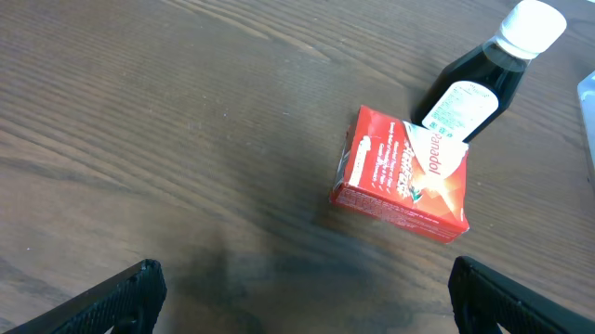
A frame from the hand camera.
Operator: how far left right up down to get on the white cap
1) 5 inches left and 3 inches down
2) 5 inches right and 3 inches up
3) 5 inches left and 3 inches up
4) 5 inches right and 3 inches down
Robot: 2) 5 inches right and 3 inches up
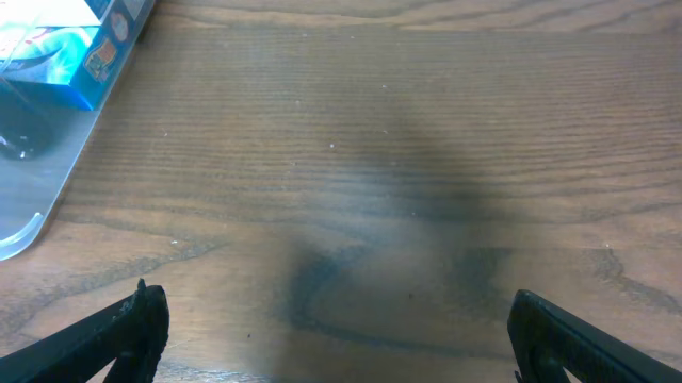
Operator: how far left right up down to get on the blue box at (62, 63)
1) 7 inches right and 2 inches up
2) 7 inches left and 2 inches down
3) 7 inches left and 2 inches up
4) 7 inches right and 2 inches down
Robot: 3) 7 inches left and 2 inches up
